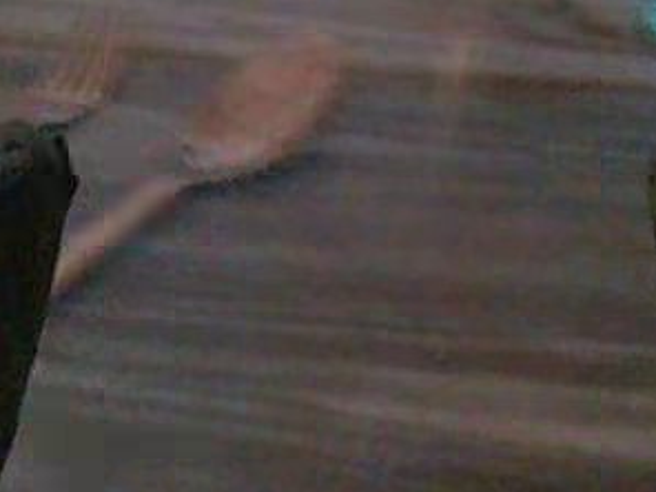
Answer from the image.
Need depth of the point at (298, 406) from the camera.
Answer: Its depth is about 21.2 centimetres.
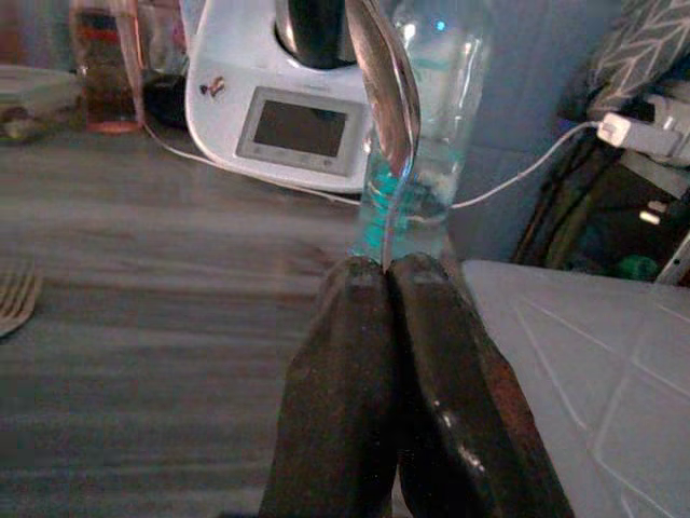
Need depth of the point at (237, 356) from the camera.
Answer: Its depth is about 24.2 centimetres.
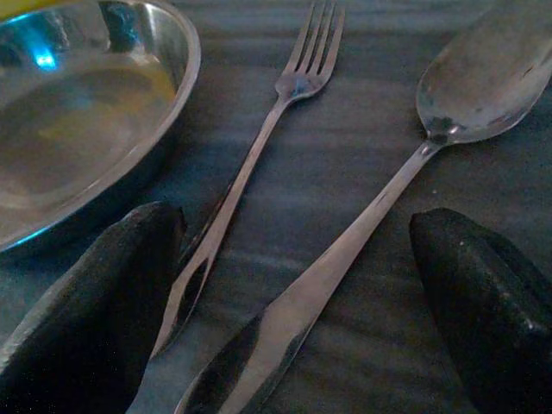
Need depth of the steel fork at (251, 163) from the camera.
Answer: Its depth is about 12.7 centimetres.
